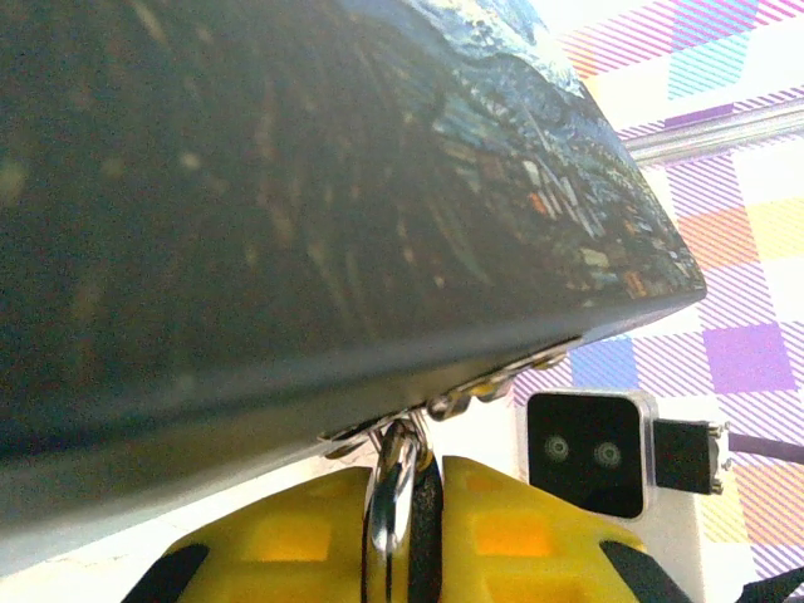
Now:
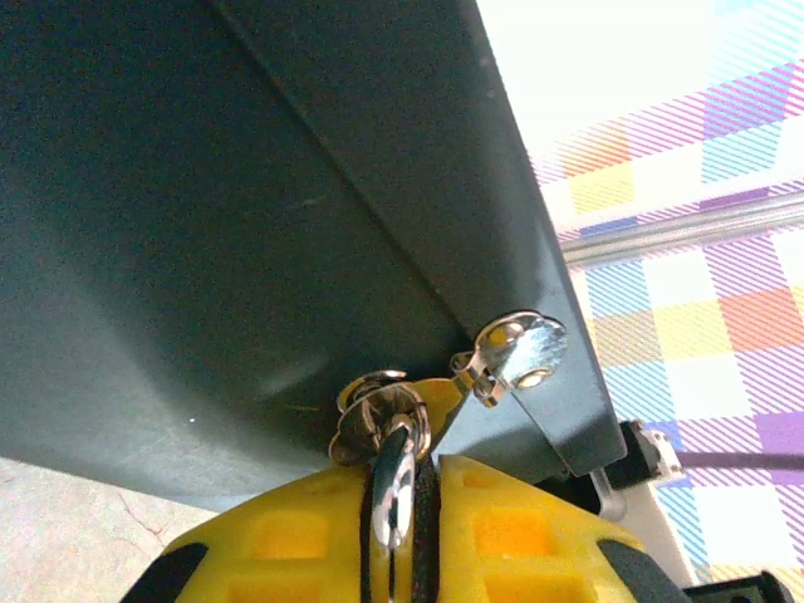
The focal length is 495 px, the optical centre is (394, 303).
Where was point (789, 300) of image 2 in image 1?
[745, 219]
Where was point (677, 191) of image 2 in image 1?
[643, 108]
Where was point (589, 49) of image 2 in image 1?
out of view
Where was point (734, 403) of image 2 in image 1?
[686, 320]
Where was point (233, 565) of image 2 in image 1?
on the gripper
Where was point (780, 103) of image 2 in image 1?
[751, 10]
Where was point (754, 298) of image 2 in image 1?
[712, 217]
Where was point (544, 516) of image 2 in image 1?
on the gripper
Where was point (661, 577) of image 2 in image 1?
on the gripper
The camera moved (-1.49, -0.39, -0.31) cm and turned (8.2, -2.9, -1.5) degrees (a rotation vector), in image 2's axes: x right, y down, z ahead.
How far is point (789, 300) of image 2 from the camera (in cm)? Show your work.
Same point in image 1: (745, 219)
Lens distortion: small
Without the rotation = (745, 219) rotated by (-8.2, 2.9, 1.5) degrees = (780, 299)
Parallax in x = 780 - 789 = -9 px, too small to triangulate
Depth: about 68.5 cm
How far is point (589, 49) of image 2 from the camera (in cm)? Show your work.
Same point in image 1: out of view, so can't triangulate
Depth: about 53.3 cm
